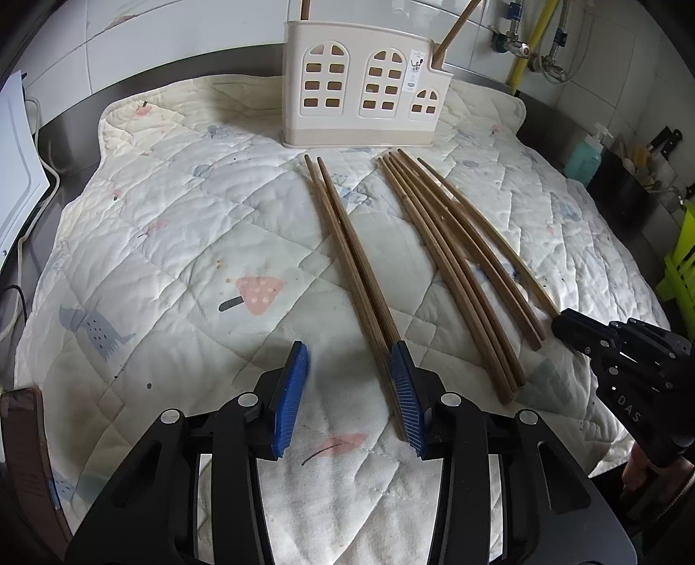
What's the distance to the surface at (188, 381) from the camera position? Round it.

11 centimetres

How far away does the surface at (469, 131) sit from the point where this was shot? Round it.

39 centimetres

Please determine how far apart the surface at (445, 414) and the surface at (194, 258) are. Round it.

17 centimetres

